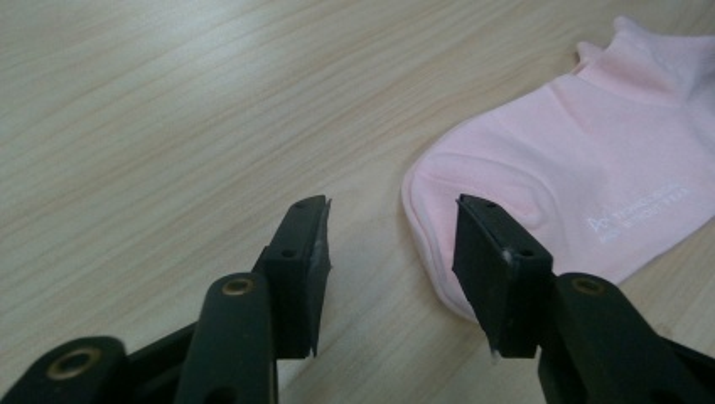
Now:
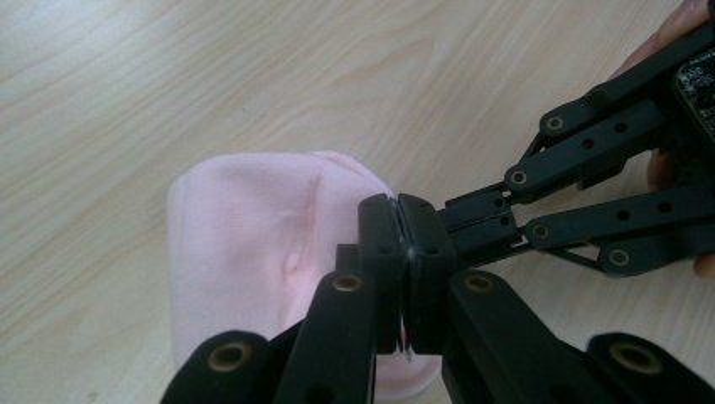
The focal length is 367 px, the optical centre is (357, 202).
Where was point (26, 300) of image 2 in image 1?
[378, 124]
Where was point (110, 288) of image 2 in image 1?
[443, 127]
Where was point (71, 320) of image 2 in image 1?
[416, 145]
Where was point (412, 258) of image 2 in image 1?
on the gripper
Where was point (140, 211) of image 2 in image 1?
[457, 76]
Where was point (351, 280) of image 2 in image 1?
on the gripper
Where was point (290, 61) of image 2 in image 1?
out of view
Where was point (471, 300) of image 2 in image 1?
on the gripper
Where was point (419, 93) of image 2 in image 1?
[689, 22]
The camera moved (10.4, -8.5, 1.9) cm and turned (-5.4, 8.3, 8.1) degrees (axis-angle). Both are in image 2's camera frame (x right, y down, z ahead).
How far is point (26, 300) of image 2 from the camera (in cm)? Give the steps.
Match in image 1: (378, 124)
Lens distortion: small
Corrected for the turn = (378, 124) rotated by (5.4, -8.3, -8.1) degrees = (311, 88)
Disparity in x = 311 - 26 = 285 px
Pixels from centre = 311 - 357 = -46 px
Depth = (focal length · move right - pixels from centre · move ahead) / disparity = (367 · 10.4 - (-46) · 1.9) / 285 = (3816.8 - (-87.4)) / 285 = 3904.2 / 285 = 13.7 cm
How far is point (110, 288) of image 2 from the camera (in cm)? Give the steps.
Match in image 1: (443, 127)
Lens distortion: small
Corrected for the turn = (443, 127) rotated by (5.4, -8.3, -8.1) degrees = (376, 84)
Disparity in x = 376 - 110 = 266 px
Pixels from centre = 376 - 357 = 19 px
Depth = (focal length · move right - pixels from centre · move ahead) / disparity = (367 · 10.4 - 19 · 1.9) / 266 = (3816.8 - 36.1) / 266 = 3780.7 / 266 = 14.2 cm
